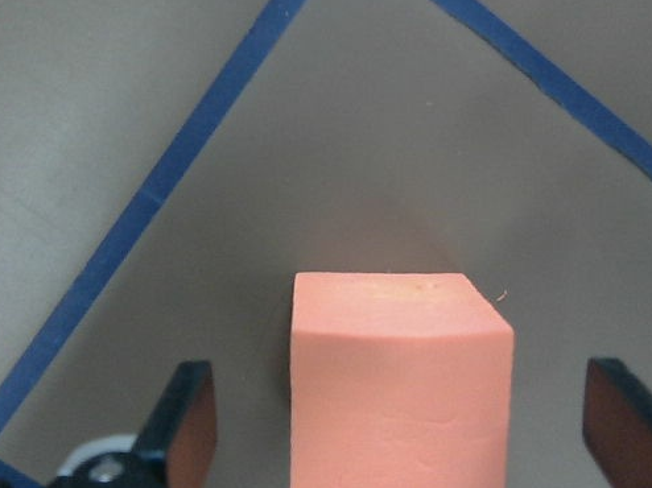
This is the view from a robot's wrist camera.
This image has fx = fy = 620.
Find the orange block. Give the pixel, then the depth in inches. column 397, row 414, 7 inches
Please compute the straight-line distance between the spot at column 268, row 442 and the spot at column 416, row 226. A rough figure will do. 4 inches
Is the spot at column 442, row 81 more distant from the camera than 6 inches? Yes
